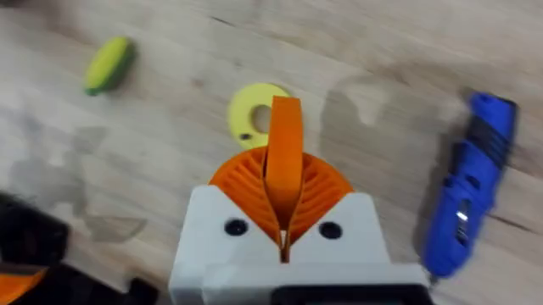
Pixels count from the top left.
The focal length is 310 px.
Input: Looking at this photo, what's the depth of the spot at [408, 89]? Round it.
Output: Approximately 37 cm.
Input: Measure the spot at [89, 120] to the spot at [61, 246], straight line. Round it.
Output: Approximately 21 cm.
Input: i need the depth for the spot at [89, 120]
Round it.
Output: Approximately 46 cm.
Input: Has the spot at [148, 204] got more than 100 cm of space between it and the camera? (yes/no)
Output: No.
Input: What distance separates the spot at [61, 246] from the camera? Round it.
Output: Approximately 49 cm.
Input: how far is the spot at [148, 204] from the spot at [60, 112] in real life
Round it.
Output: Approximately 19 cm.
Input: How far apart, point to point, are the spot at [333, 137] and the spot at [179, 157]? Round it.
Output: Approximately 22 cm.
Input: how about the spot at [60, 112], is it farther than 20 cm from the camera
(yes/no)
Output: Yes.
